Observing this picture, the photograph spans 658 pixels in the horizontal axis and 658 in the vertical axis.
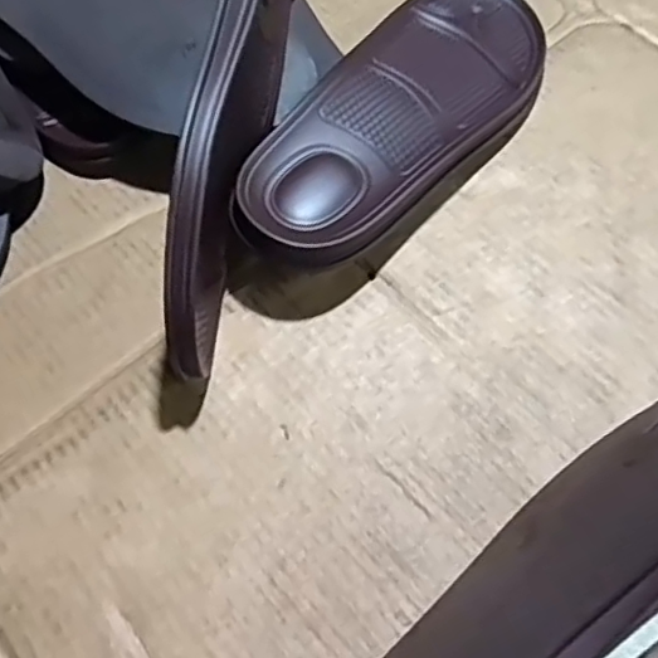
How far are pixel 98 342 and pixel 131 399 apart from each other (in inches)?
1.51

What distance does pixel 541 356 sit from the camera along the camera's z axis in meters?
0.369

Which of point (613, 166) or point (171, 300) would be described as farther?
point (613, 166)

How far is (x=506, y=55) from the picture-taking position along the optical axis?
0.441 metres

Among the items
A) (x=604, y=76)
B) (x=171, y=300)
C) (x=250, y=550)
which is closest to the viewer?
(x=171, y=300)

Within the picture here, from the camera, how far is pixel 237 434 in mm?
355

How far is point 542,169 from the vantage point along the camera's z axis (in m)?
0.420

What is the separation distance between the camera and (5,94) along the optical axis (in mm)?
424

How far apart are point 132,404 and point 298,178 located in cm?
14.0

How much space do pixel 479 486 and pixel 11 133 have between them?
0.309 metres

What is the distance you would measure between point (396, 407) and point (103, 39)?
0.265m

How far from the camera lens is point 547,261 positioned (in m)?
0.394

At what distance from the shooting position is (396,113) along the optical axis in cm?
40.0

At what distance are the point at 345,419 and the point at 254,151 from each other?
14.1cm

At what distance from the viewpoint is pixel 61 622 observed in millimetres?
320

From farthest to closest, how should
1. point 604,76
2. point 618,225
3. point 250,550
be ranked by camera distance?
point 604,76
point 618,225
point 250,550

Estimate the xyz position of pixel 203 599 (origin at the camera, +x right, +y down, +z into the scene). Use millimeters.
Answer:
(-54, 114, 325)

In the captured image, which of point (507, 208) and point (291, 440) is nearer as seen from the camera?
point (291, 440)

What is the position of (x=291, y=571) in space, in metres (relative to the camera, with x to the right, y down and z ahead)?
(-0.017, 0.103, 0.330)

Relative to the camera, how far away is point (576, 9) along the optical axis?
47.9cm

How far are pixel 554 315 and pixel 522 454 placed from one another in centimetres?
7.4

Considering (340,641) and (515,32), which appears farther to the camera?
(515,32)

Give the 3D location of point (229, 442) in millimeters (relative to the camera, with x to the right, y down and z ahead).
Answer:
(-47, 53, 354)
